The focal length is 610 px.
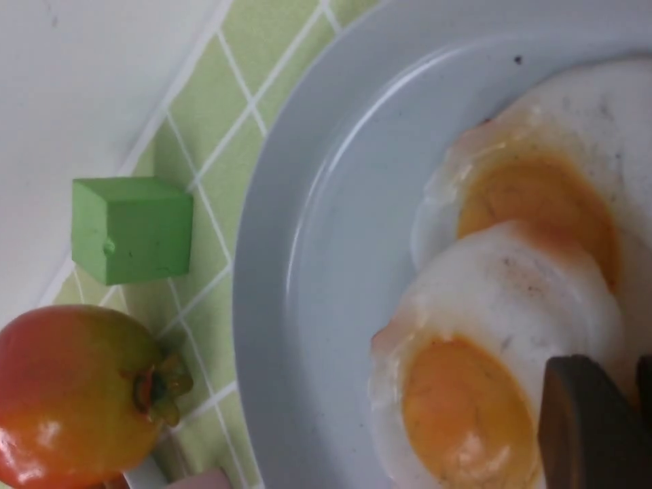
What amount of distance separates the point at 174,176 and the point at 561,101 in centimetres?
18.2

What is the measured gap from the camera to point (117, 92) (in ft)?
0.838

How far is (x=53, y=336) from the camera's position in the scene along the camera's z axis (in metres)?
0.251

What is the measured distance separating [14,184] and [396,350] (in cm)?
21.5

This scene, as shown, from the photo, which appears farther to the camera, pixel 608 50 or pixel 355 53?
pixel 355 53

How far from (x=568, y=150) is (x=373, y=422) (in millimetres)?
79

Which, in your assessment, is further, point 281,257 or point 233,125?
point 233,125

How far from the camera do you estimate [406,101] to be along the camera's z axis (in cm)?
16.2

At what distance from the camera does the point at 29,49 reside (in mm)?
218

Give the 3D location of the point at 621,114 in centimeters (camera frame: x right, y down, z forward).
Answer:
(5.8, -2.5, 11.8)

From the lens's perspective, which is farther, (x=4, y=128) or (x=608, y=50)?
(x=4, y=128)

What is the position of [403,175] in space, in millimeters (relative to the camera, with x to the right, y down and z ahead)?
(21, -19, 167)

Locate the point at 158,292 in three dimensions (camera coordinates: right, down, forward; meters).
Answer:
(-0.078, 0.022, 0.293)

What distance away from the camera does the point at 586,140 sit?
0.123 m

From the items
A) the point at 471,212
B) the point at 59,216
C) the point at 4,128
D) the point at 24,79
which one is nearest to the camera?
the point at 471,212

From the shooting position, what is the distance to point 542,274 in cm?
11.9

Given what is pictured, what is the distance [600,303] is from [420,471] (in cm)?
6.0

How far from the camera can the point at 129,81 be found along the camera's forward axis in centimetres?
25.1

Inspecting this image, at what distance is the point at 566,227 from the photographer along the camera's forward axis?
0.411ft

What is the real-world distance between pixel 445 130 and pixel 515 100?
2.2 cm

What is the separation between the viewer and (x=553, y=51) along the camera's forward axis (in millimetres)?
130

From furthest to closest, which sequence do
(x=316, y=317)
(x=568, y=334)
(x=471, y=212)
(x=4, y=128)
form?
(x=4, y=128) > (x=316, y=317) > (x=471, y=212) > (x=568, y=334)

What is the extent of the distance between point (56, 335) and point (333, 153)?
142 mm
